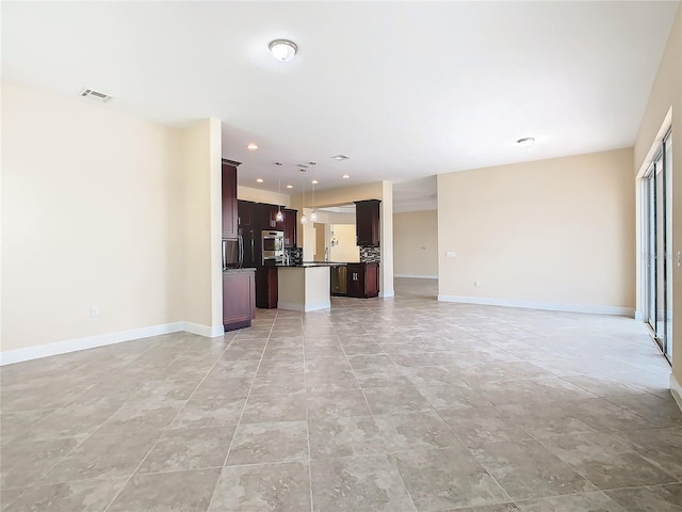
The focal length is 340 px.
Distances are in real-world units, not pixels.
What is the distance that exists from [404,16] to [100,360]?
14.6 ft

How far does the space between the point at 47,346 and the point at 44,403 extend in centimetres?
159

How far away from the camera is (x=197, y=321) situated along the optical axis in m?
4.96

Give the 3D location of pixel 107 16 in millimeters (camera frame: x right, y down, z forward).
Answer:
(-1768, -1809, 2605)

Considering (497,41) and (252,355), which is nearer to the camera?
(497,41)

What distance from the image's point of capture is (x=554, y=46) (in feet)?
9.98

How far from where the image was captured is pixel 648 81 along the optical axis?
145 inches

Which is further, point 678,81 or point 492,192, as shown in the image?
point 492,192

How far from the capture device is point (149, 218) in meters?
4.83

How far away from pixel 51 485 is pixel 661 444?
340 centimetres

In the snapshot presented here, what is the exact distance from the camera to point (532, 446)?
206 centimetres

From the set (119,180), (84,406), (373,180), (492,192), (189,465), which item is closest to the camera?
(189,465)

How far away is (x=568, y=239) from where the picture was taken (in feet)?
21.8

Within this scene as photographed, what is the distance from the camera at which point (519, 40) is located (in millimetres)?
2936

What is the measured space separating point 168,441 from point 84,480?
44cm

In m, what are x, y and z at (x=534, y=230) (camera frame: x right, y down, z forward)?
(3.93, -0.51, 7.00)

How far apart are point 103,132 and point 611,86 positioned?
603cm

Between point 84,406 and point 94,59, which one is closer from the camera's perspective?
point 84,406

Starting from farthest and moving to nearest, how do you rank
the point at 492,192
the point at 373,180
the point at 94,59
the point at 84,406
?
the point at 373,180 > the point at 492,192 > the point at 94,59 > the point at 84,406

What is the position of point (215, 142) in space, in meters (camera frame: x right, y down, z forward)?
(-1.72, -1.56, 4.74)

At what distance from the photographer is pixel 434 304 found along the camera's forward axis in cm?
765

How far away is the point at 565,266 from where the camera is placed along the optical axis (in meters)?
6.70

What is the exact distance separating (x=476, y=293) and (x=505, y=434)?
5.86 meters
